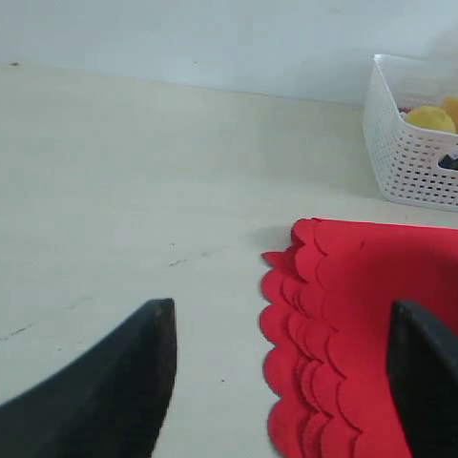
- fingertips to the red cloth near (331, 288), forward component along the approach axis only? No need to be exact.
- 22 centimeters.
- How far across, left or right, is the red cloth from the jaws? No need to be exact.
- 4 centimeters to the right.
